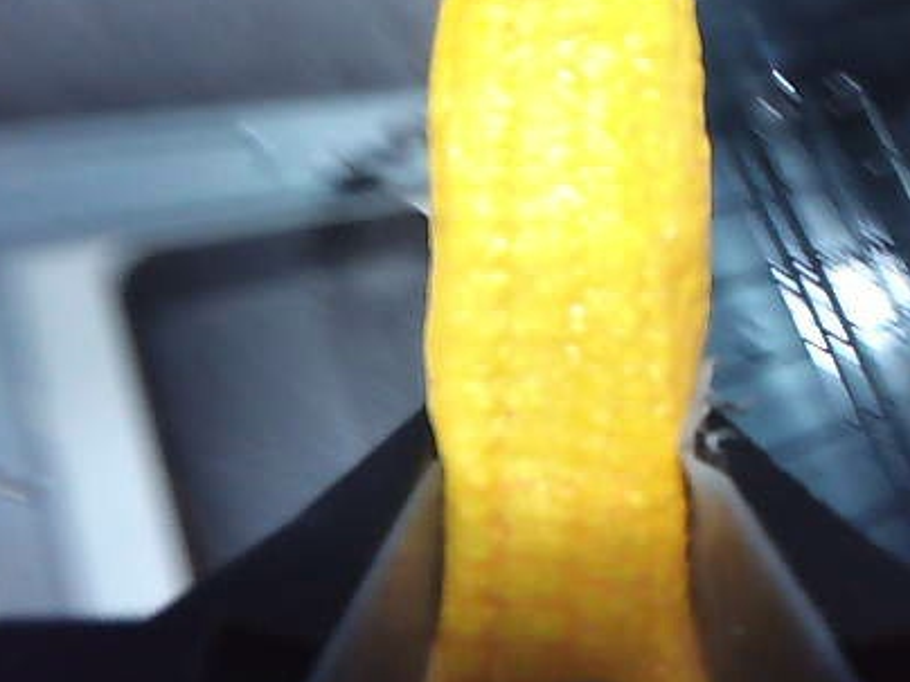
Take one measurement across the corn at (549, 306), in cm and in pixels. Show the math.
Physical span ≈ 3.0 cm
Edge pixels: (429, 307), (706, 305)
Span in pixels = √((706 − 429)² + (307 − 305)²) = 277 px
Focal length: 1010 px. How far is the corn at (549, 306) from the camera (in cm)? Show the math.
Depth = focal length × physical span / span in pixels = 1010 × 3.0 / 277 = 10.9 cm
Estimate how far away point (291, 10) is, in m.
0.343
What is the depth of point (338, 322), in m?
0.300
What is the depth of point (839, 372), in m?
0.376
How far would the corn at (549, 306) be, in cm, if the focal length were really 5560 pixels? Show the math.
Depth = focal length × physical span / span in pixels = 5560 × 3.0 / 277 = 60.2 cm
